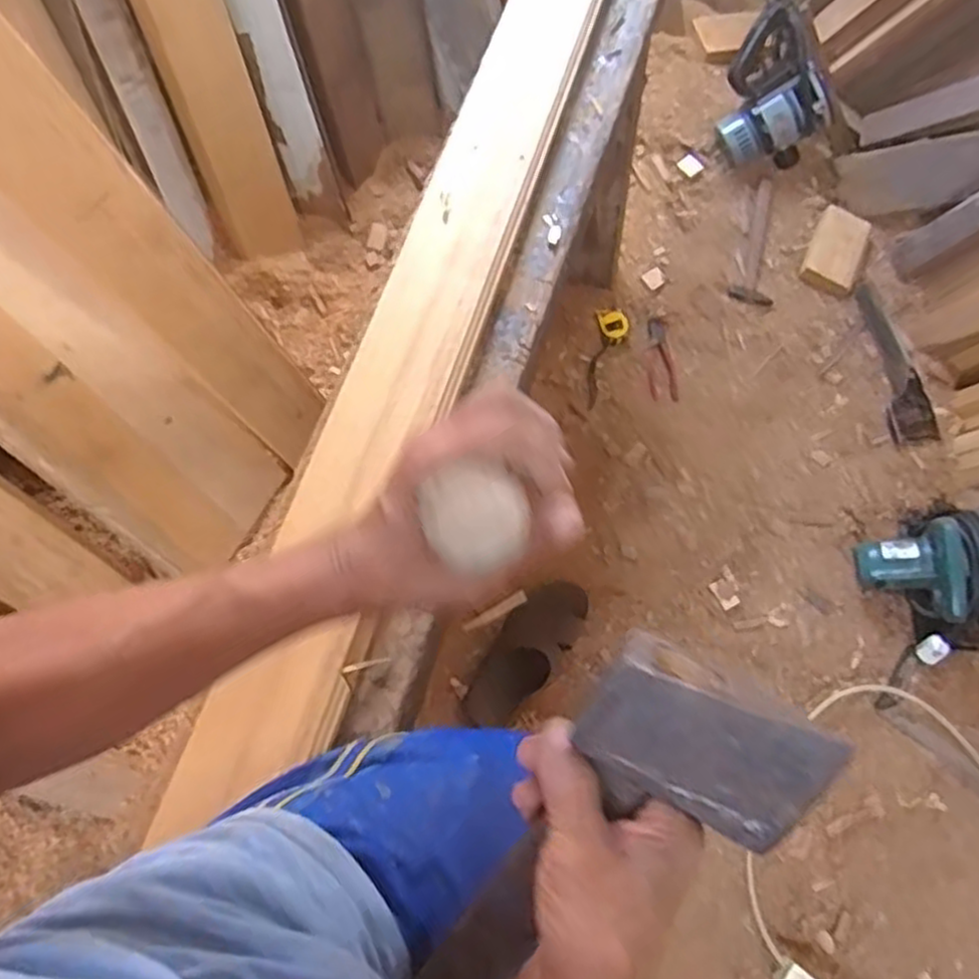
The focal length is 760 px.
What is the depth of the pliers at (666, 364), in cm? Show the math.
Edges: (661, 316), (673, 401)
Physical size across the line of sight: about 16.8 cm
Size in pixels = sqrt((673 - 661)^2 + (401 - 316)^2) = 86 px
Depth = focal length * physical size / size in pixels = 760 * 16.8 / 86 = 148.5 cm
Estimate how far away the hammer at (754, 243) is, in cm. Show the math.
Edges: (763, 178), (761, 307)
Physical size across the line of sight: about 26.0 cm
Size in pixels = sqrt((763 - 761)^2 + (307 - 178)^2) = 129 px
Depth = focal length * physical size / size in pixels = 760 * 26.0 / 129 = 153.2 cm
